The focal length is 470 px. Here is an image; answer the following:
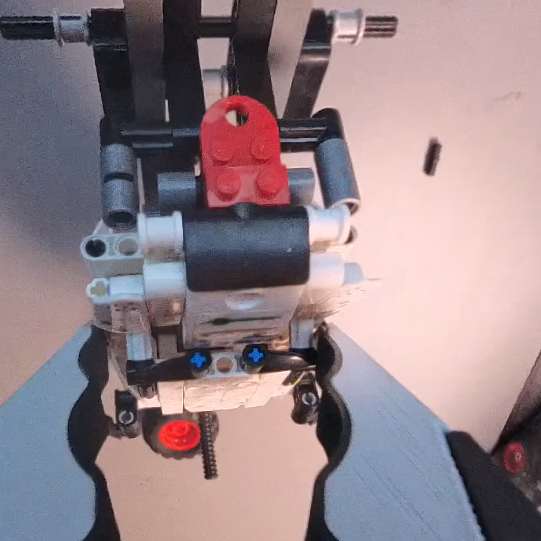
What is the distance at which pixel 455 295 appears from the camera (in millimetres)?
329

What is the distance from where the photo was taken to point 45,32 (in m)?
0.127

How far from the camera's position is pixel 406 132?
0.917ft

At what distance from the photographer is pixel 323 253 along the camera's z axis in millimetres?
106

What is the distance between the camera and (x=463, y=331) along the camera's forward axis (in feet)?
1.127

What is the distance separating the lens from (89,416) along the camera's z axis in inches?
3.53

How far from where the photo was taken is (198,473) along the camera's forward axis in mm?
364

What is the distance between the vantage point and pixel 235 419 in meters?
0.345
